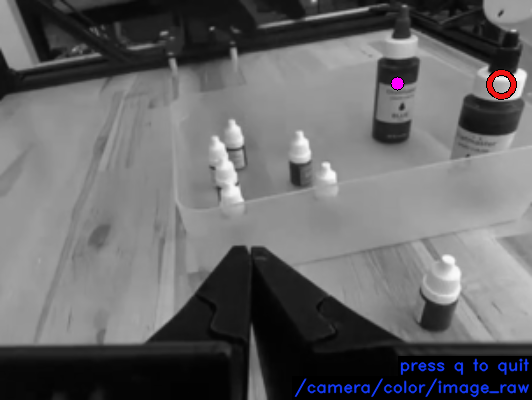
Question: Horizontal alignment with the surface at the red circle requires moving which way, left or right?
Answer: Right

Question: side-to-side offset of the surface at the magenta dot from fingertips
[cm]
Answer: 15.5 centimetres to the right

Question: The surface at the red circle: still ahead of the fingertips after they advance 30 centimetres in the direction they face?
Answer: No

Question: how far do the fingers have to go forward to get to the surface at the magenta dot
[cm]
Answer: Approximately 26.6 centimetres

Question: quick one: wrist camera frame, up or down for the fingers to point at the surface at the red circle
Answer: Up

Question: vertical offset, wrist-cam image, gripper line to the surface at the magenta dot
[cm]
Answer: 2.5 centimetres up

